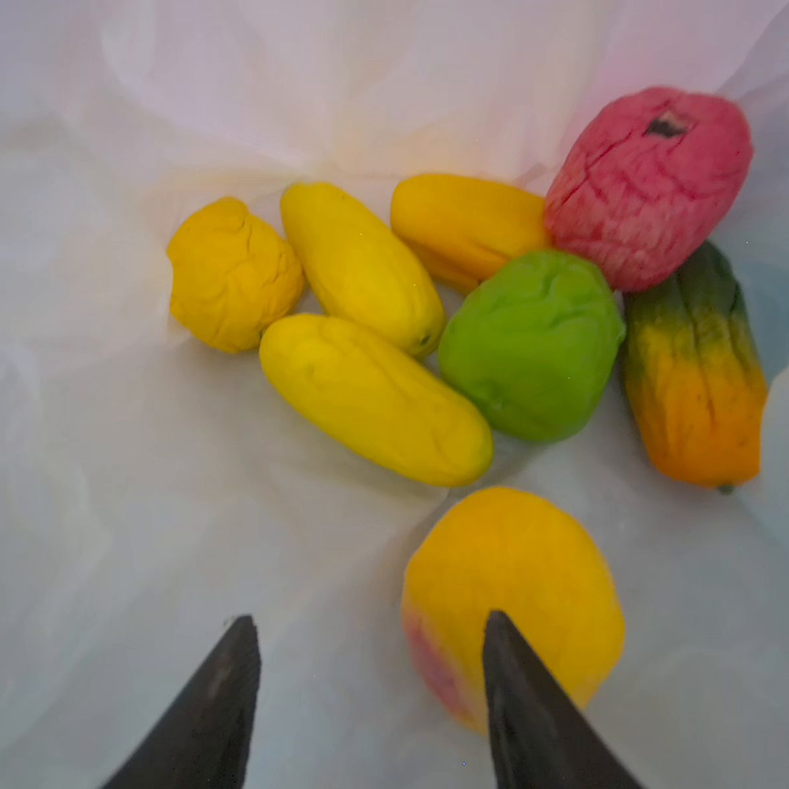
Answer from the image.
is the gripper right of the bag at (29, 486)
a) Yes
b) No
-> a
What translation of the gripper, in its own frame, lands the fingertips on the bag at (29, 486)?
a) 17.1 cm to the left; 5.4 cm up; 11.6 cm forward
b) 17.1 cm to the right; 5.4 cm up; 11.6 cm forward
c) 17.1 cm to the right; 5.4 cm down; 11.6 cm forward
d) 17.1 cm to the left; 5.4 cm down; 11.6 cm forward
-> d
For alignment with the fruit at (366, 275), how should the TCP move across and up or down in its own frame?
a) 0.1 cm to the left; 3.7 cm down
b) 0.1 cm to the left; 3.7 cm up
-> b
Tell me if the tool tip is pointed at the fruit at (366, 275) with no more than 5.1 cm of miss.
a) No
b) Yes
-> b
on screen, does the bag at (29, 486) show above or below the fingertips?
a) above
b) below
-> a
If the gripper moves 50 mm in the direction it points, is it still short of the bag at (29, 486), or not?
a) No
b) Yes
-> b
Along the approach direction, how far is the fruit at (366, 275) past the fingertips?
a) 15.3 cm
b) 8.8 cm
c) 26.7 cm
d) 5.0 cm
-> a
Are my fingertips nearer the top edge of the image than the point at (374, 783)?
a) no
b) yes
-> b
